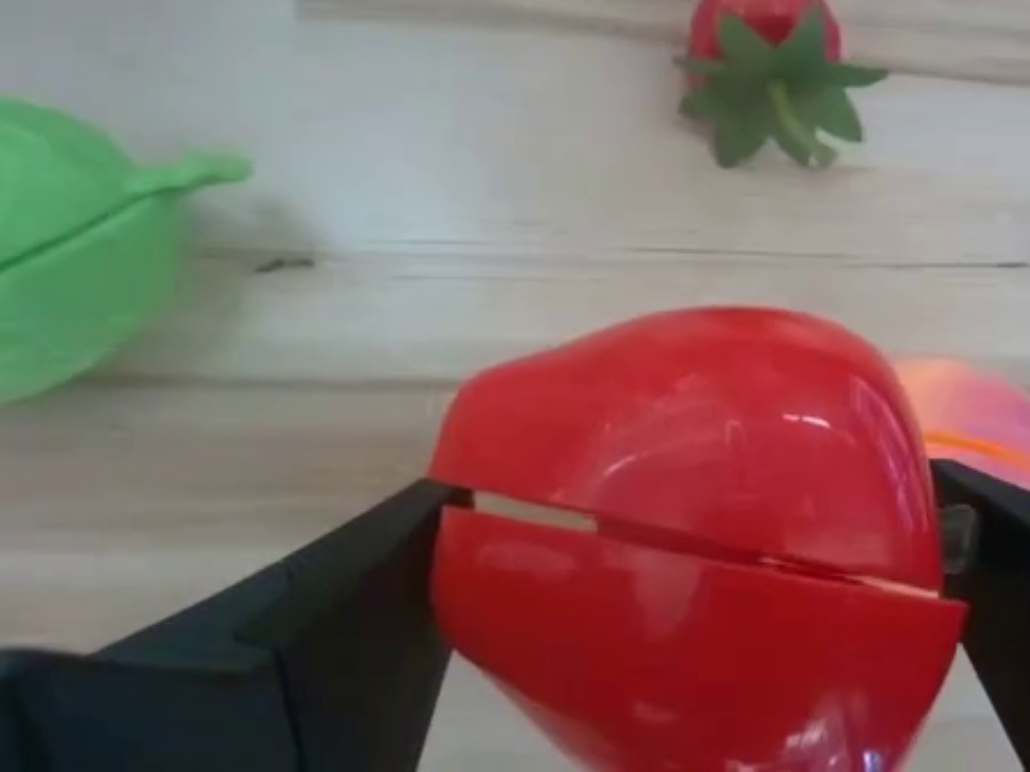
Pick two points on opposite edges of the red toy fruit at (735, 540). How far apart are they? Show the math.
Physical size ≈ 5.4 cm
Opposite edges: (438, 540), (938, 540)
Size in the image = 938 - 438 = 500 px
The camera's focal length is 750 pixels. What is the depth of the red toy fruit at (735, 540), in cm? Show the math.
Distance from the camera = focal length * physical size / size in the image = 750 * 5.4 / 500 = 8.1 cm
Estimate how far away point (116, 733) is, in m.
0.042
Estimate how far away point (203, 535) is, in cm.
15.2
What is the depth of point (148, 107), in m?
0.151
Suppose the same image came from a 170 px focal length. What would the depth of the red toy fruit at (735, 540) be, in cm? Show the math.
Distance from the camera = focal length * physical size / size in the image = 170 * 5.4 / 500 = 1.8 cm
